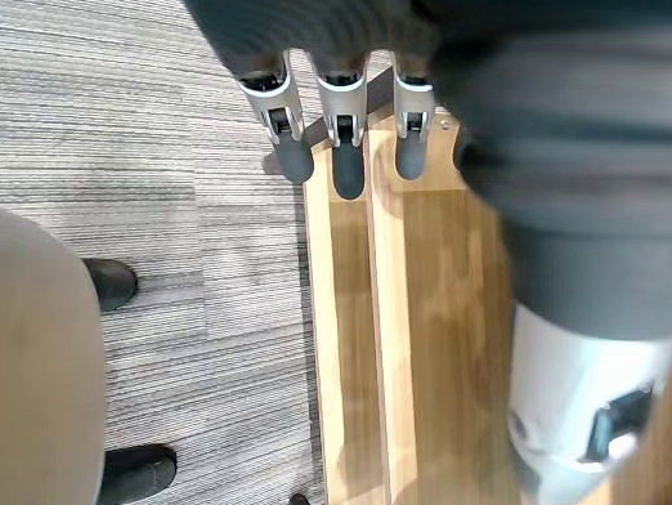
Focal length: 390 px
Point (112,403) is farther from the camera than point (520,433) by 418 mm.
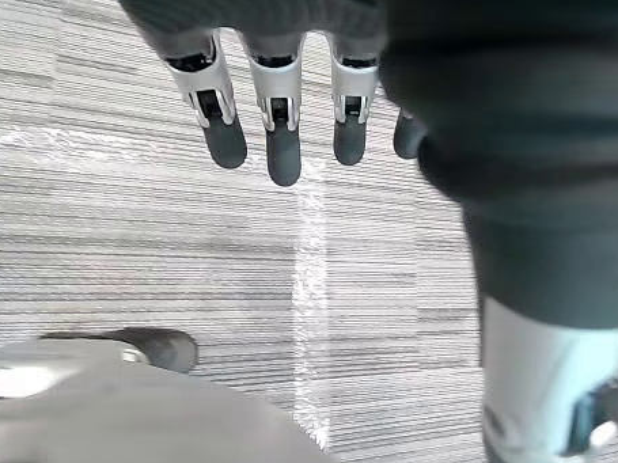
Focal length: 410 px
Point (116,179) is farther from the camera than point (143,379) by 244 mm.
